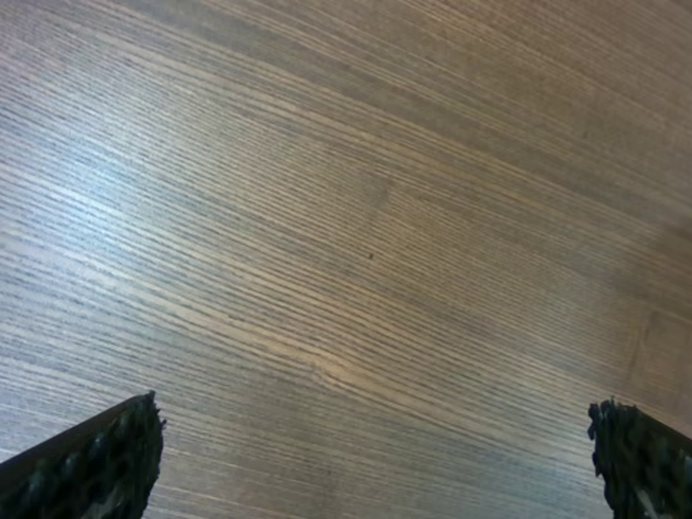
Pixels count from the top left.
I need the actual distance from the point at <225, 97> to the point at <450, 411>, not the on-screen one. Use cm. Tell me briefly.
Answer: The distance separating the point at <225, 97> and the point at <450, 411> is roughly 17.9 cm.
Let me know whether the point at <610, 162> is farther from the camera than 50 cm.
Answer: nope
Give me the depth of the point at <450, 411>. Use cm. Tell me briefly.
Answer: From the lens, the point at <450, 411> is about 22.1 cm away.
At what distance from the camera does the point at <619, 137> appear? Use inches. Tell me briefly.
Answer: The point at <619, 137> has a depth from the camera of 9.9 in.
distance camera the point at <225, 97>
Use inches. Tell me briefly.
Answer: The estimated depth of the point at <225, 97> from the camera is 8.5 in.
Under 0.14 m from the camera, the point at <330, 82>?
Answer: nope
